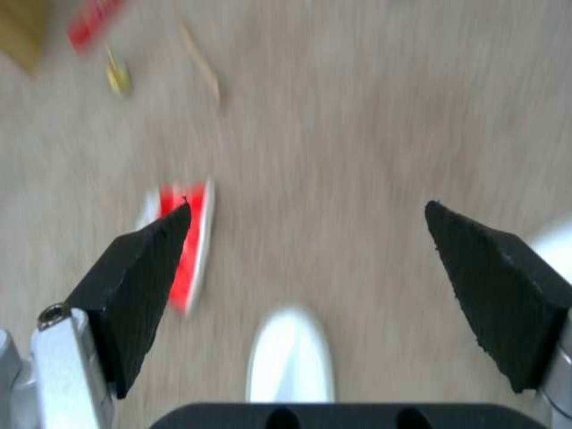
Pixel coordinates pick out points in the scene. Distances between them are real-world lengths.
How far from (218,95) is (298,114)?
0.18 meters

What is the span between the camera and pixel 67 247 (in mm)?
607

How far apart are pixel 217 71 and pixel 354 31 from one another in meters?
0.29

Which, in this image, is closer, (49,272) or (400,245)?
(400,245)

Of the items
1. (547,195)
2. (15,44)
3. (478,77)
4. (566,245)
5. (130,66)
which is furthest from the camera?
(15,44)

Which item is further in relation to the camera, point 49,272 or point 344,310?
point 49,272

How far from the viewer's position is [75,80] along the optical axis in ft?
2.84

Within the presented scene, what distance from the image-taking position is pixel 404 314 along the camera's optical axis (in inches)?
13.16

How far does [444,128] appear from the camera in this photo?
1.282 ft

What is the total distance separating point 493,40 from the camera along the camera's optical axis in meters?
0.41

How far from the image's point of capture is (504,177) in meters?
0.34

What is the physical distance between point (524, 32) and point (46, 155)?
1059 millimetres

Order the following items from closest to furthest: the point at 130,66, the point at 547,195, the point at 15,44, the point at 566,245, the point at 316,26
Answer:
the point at 566,245, the point at 547,195, the point at 316,26, the point at 130,66, the point at 15,44

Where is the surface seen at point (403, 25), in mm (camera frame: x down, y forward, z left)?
(-235, 473, -194)

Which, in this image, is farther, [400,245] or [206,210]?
[206,210]

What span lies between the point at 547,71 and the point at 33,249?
3.216ft

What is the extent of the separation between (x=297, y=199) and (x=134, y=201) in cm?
35.1

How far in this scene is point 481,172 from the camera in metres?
0.35

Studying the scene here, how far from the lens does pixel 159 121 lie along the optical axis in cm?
63.3

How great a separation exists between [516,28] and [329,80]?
0.27 metres

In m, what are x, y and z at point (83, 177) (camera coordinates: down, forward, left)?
(-0.066, 0.672, 0.482)

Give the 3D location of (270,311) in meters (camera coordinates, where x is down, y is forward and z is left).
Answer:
(0.100, 0.395, 0.022)

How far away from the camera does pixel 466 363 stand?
0.30m
